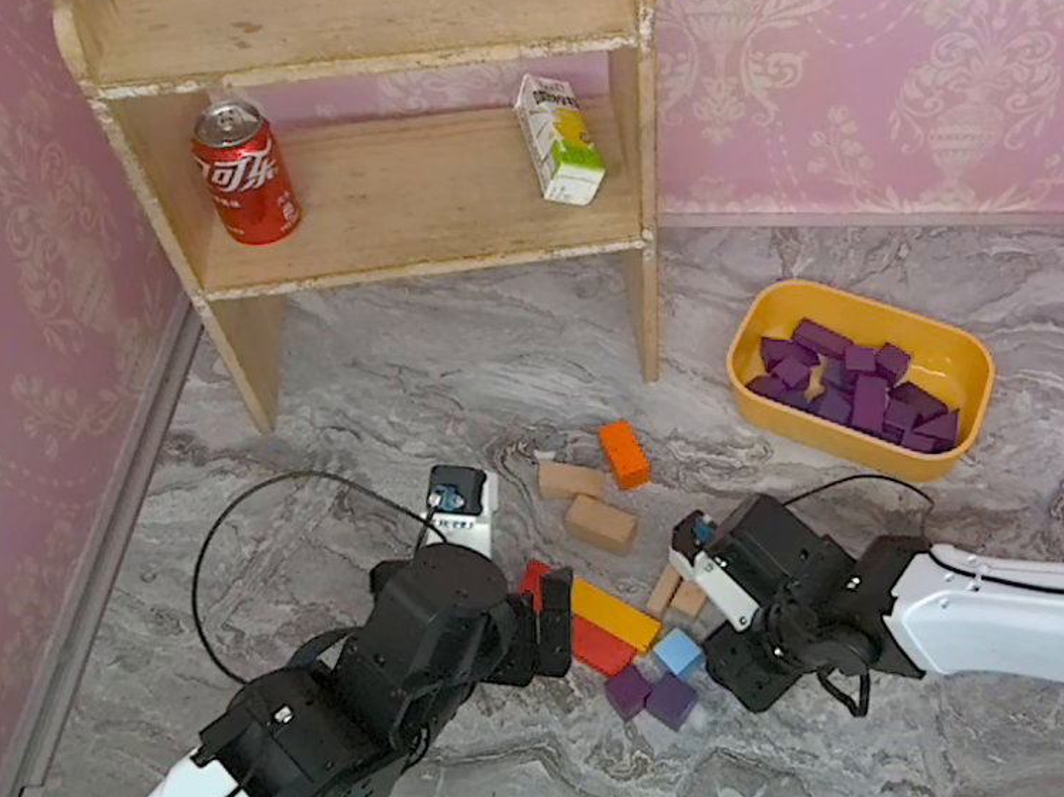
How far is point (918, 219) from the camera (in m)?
1.250
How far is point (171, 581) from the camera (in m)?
0.953
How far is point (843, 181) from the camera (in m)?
1.224
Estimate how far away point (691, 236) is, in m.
1.228
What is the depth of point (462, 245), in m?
0.920
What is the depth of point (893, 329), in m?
1.071
